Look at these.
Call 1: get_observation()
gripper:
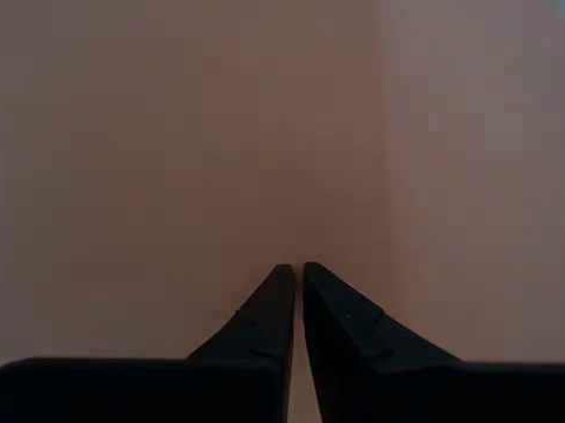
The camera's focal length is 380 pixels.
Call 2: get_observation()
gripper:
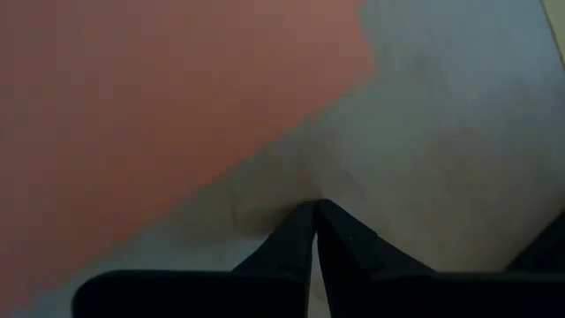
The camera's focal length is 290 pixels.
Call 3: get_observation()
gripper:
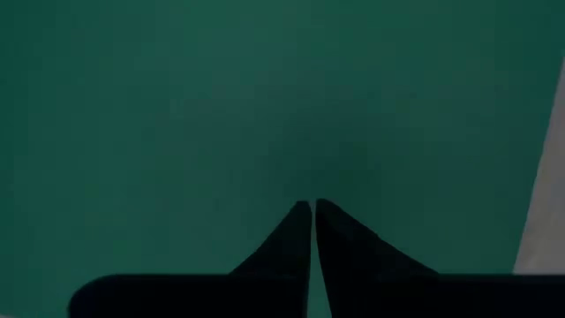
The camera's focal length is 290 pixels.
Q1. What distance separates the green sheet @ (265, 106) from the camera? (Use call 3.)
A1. Approximately 114 millimetres.

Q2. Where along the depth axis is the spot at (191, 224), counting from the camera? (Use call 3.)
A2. Its depth is about 129 millimetres.

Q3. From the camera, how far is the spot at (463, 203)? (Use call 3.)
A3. I'd estimate 113 millimetres.

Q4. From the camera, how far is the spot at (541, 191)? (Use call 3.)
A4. Estimated at 108 millimetres.

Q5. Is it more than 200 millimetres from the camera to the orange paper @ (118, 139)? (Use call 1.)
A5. No.

